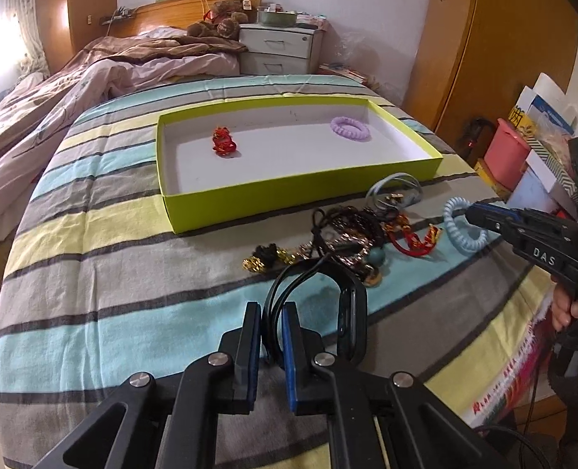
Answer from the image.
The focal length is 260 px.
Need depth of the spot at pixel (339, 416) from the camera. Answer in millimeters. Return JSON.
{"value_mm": 52}
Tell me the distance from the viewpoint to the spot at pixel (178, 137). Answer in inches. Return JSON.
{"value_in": 10.0}
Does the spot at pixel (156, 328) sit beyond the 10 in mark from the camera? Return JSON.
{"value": false}
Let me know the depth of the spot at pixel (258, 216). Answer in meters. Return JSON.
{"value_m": 0.192}
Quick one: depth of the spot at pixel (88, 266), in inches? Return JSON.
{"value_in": 5.5}
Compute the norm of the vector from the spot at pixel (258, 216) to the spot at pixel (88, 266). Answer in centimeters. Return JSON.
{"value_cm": 13.5}
